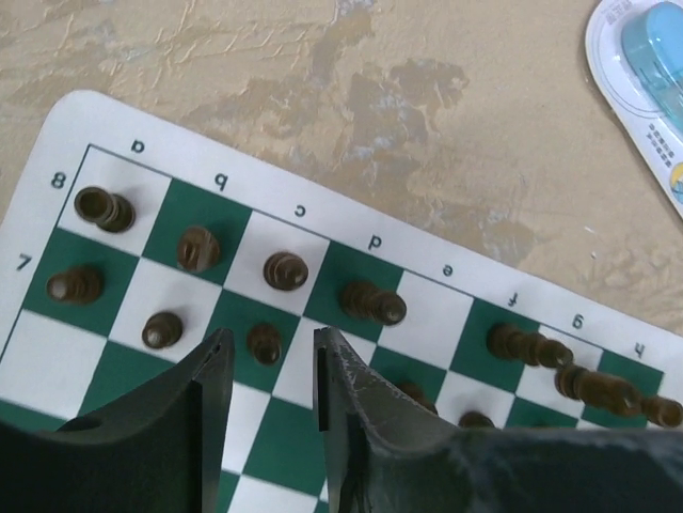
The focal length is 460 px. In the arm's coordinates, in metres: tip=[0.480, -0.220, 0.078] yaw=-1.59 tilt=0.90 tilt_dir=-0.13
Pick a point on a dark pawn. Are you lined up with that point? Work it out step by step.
Dark pawn: pixel (162, 330)
Spot straight below the gripper: (268, 326)
Error right in the image ≈ -0.042 m
Error up in the image ≈ 0.000 m
Image right, in the arm's axes = (cos(yaw), sin(yaw)) = (cos(-1.59), sin(-1.59)) = (-0.019, -1.000)
Image up, in the arm's axes = (-sin(yaw), cos(yaw)) = (1.000, -0.019)
Move = error right × image right + error up × image up = -0.042 × (-0.019, -1.000) + 0.000 × (1.000, -0.019) = (0.001, 0.042) m
Goal = tip + move = (0.480, -0.220) + (0.001, 0.042) = (0.481, -0.178) m
Length of the move = √(0.001² + 0.042²) = 0.042 m
Lined up (within 0.02 m)? 0.042 ≥ 0.02, so no
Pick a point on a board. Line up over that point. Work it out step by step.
Board: pixel (46, 357)
Spot straight below the gripper: (268, 326)
Error right in the image ≈ -0.092 m
Error up in the image ≈ -0.012 m
Image right, in the arm's axes = (cos(yaw), sin(yaw)) = (cos(-1.59), sin(-1.59)) = (-0.019, -1.000)
Image up, in the arm's axes = (-sin(yaw), cos(yaw)) = (1.000, -0.019)
Move = error right × image right + error up × image up = -0.092 × (-0.019, -1.000) + (-0.012) × (1.000, -0.019) = (-0.010, 0.092) m
Goal = tip + move = (0.480, -0.220) + (-0.010, 0.092) = (0.470, -0.128) m
Length of the move = √((-0.010)² + 0.092²) = 0.093 m
Lined up before the move (within 0.02 m)? 0.093 ≥ 0.02, so no
